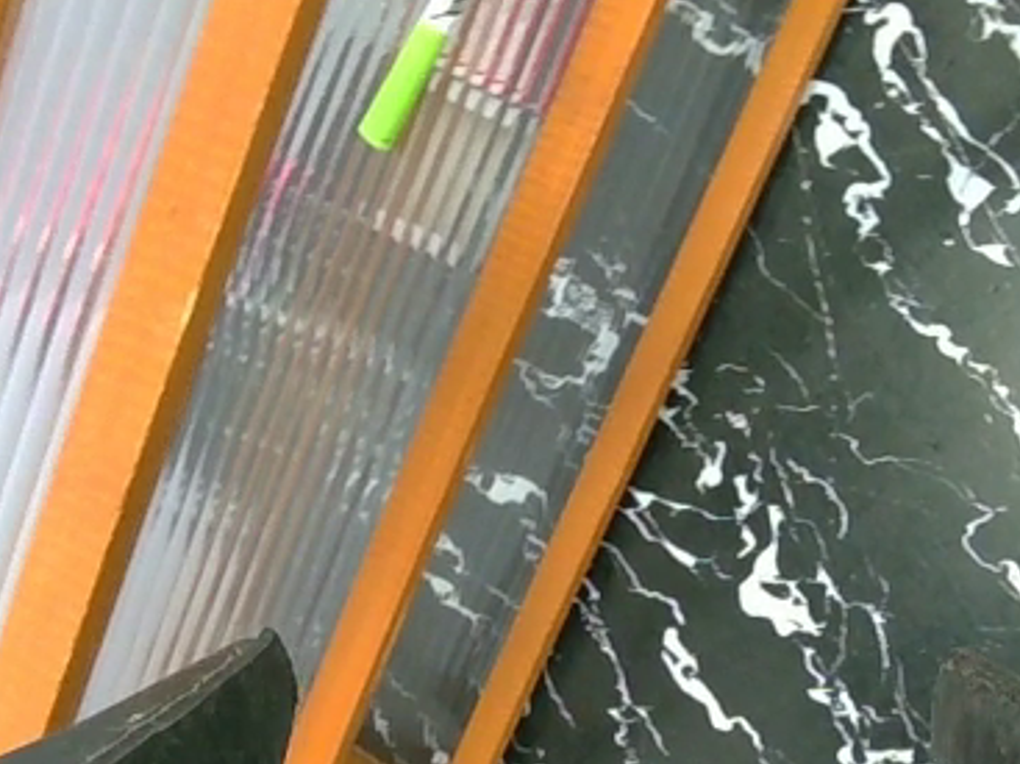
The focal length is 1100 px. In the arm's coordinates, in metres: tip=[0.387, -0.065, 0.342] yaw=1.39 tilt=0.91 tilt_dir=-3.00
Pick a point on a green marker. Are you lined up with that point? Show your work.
Green marker: pixel (404, 84)
Where the gripper would land if lowered straight down: (918, 549)
Error right in the picture: about -0.143 m
Error up in the picture: about 0.156 m
Picture right, in the arm's axes = (cos(yaw), sin(yaw)) = (cos(1.39), sin(1.39)) = (0.180, 0.984)
Picture up, in the arm's axes = (-sin(yaw), cos(yaw)) = (-0.984, 0.180)
Move = error right * picture right + error up * picture up = -0.143 * (0.180, 0.984) + 0.156 * (-0.984, 0.180) = (-0.179, -0.113) m
Target = tip + move = (0.387, -0.065) + (-0.179, -0.113) = (0.208, -0.178) m
Length of the move = sqrt((-0.179)^2 + (-0.113)^2) = 0.212 m
Lined up (within 0.02 m)? 0.212 >= 0.02, so no
